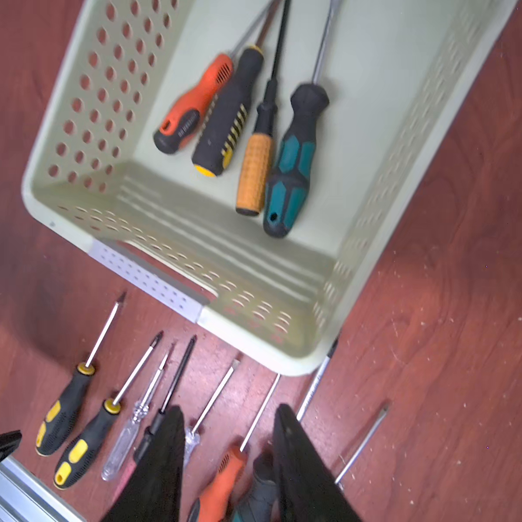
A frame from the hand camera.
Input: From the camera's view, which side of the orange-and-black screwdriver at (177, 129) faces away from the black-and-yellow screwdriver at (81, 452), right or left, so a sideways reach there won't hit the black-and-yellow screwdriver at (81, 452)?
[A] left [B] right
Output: B
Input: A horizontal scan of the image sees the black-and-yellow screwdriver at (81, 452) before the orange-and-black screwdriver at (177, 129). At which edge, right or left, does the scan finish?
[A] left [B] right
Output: B
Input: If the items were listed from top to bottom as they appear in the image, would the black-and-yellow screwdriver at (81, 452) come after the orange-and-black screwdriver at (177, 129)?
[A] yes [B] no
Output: A
